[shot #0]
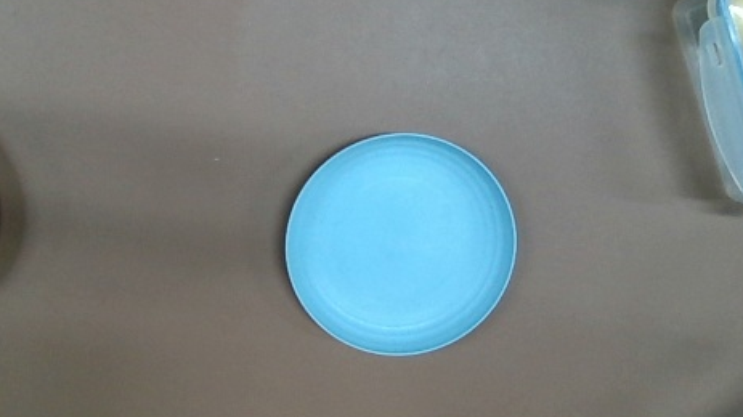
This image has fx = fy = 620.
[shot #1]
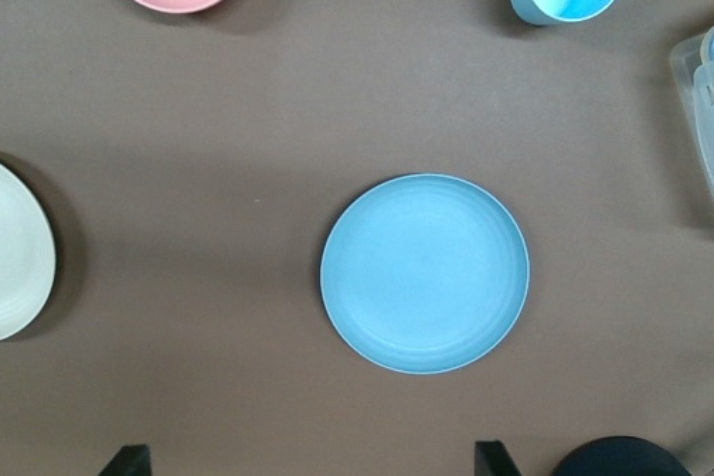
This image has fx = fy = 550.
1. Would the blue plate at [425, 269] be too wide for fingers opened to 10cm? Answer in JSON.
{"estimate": true}
